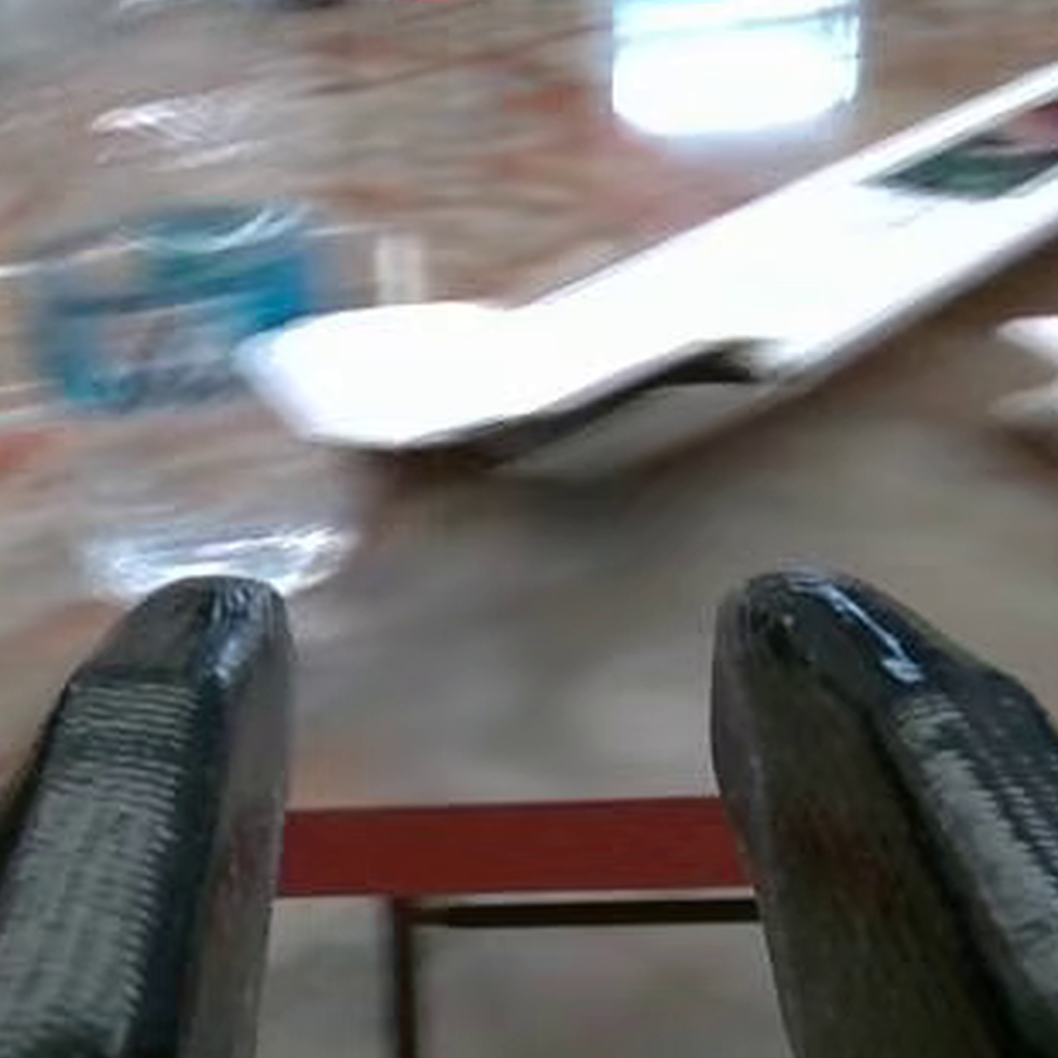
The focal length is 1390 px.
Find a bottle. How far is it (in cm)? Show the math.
Location: (114, 53)
Opposite edges: (37, 217), (294, 162)
Apparent span = √((294 − 37)² + (217 − 162)²) = 263 px
Actual span ≈ 4.6 cm
Distance = focal length × actual span / apparent span = 1390 × 4.6 / 263 = 24.3 cm
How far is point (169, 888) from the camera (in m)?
0.061
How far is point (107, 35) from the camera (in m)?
0.227
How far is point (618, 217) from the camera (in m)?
0.456
